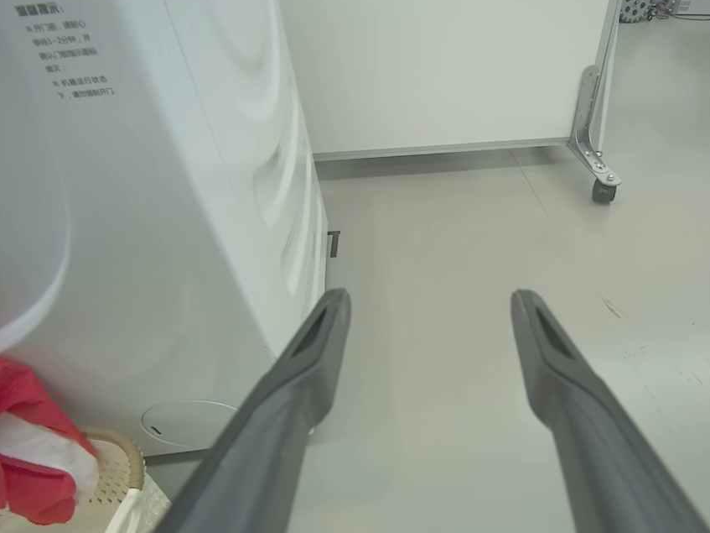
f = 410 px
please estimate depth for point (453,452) about 47.4 cm
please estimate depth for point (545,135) about 89.6 cm
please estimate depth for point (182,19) about 27.6 cm
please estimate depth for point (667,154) about 97.5 cm
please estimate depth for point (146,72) about 23.5 cm
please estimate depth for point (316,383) about 8.9 cm
